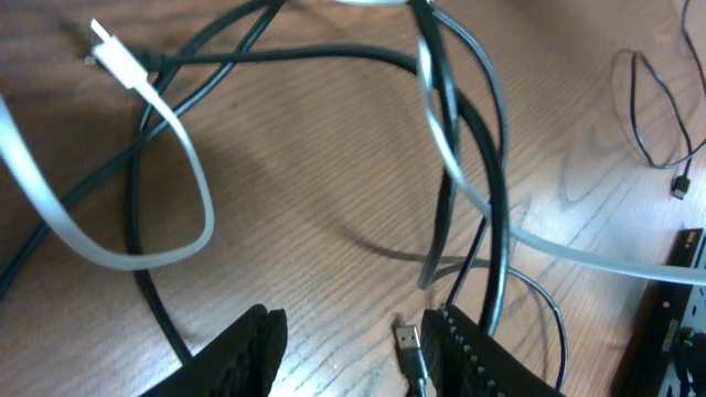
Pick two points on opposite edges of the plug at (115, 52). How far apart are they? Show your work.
True span ≈ 1.2 cm
Edges: (103, 64), (124, 46)
Apparent span = √((124 - 103)² + (64 - 46)²) = 28 px
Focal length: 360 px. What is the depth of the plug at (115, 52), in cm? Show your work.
Depth = focal length · true span / apparent span = 360 · 1.2 / 28 = 15.4 cm
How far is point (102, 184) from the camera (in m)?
0.149
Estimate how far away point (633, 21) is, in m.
0.505
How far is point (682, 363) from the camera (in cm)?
33.2
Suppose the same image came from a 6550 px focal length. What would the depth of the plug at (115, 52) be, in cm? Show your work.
Depth = focal length · true span / apparent span = 6550 · 1.2 / 28 = 280.7 cm
